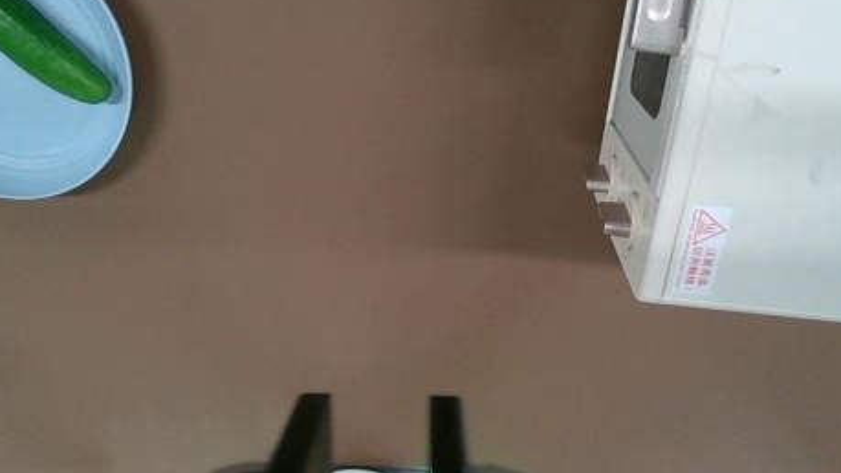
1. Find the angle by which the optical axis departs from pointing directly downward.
Approx. 26°
